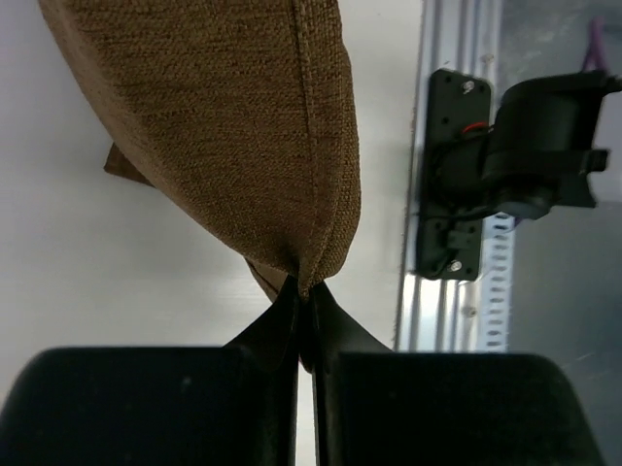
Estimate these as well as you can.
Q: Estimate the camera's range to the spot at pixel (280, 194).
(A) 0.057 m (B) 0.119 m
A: B
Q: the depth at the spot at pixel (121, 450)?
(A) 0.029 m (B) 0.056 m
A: A
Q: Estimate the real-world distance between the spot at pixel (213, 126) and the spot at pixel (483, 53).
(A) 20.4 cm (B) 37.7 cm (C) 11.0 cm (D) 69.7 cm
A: B
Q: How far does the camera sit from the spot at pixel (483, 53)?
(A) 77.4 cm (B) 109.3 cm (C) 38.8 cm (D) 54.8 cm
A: C
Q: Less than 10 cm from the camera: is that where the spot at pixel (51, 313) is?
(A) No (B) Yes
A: A
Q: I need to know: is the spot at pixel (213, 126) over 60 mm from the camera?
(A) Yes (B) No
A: A
